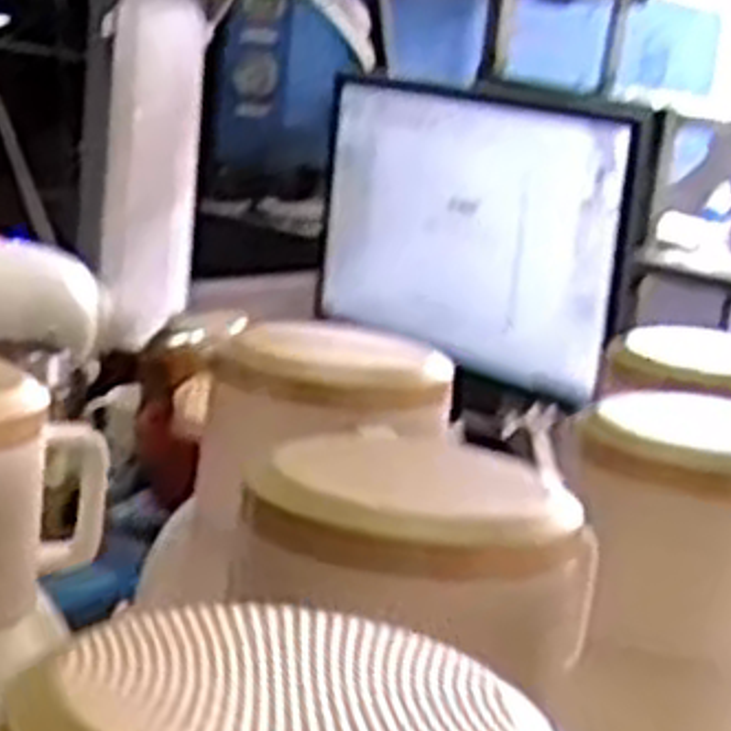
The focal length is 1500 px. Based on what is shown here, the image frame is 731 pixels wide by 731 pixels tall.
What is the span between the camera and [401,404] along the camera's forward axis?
62.2cm

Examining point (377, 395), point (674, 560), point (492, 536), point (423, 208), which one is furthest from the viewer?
point (423, 208)

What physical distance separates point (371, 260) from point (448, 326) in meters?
0.128

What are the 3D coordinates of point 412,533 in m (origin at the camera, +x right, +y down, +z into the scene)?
(0.014, 0.048, 0.429)

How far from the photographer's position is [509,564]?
428 mm

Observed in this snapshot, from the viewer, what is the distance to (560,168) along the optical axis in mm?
1391

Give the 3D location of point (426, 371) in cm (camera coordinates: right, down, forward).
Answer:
(2.6, 0.2, 64.0)

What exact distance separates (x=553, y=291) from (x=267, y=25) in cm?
144.4

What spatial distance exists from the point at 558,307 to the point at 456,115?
22.2 centimetres

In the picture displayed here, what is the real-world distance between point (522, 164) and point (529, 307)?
14.0 centimetres

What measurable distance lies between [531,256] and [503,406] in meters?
0.184

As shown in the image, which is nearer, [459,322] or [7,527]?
[7,527]

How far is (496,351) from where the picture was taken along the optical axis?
4.986ft

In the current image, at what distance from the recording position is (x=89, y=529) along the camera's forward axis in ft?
1.790

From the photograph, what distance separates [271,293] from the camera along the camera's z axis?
8.918ft

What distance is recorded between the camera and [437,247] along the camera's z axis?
1538 mm

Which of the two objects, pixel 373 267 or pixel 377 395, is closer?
pixel 377 395

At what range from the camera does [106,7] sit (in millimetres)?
1708

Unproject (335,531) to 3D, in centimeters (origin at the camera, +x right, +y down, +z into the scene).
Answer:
(-0.9, 4.8, 43.3)

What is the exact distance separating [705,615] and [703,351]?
0.222 meters

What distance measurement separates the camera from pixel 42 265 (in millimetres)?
1611

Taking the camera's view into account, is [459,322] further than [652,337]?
Yes

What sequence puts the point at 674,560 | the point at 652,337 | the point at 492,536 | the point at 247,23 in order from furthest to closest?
the point at 247,23 → the point at 652,337 → the point at 674,560 → the point at 492,536
